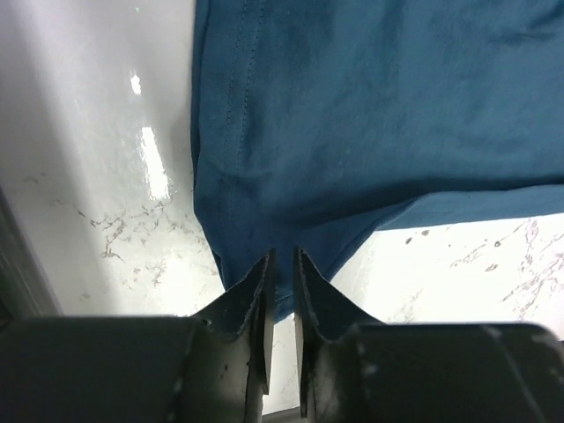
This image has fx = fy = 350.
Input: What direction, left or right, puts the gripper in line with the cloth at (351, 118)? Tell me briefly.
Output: It's right for the cloth at (351, 118).
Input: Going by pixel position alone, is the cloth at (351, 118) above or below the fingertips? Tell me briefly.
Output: In the photo, the cloth at (351, 118) is above the fingertips.
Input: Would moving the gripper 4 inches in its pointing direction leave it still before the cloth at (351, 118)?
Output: No.
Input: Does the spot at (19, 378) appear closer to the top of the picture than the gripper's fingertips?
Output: No.
